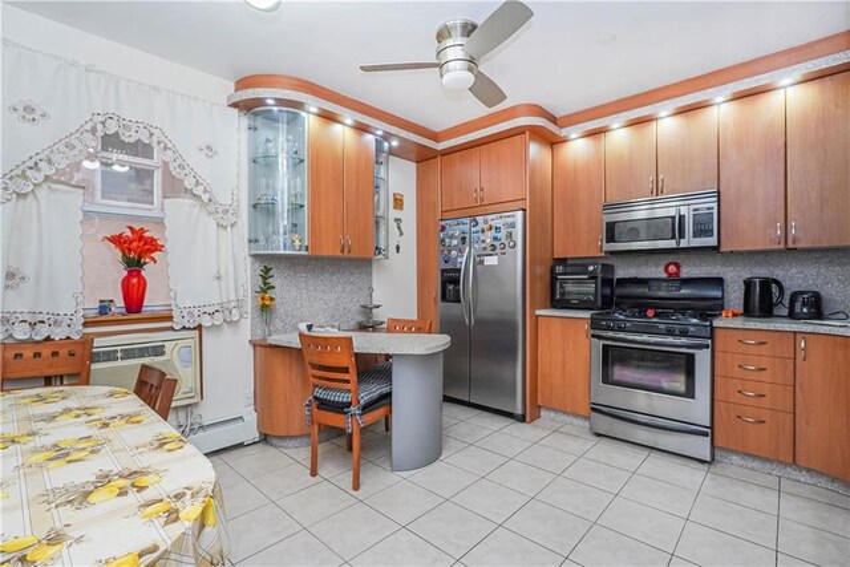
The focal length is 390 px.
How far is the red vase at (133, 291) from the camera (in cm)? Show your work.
Edges: (133, 268), (133, 313)
Real size ≈ 28.1 cm
Apparent size = 313 - 268 = 45 px
Depth = focal length · real size / apparent size = 390 · 28.1 / 45 = 243.5 cm
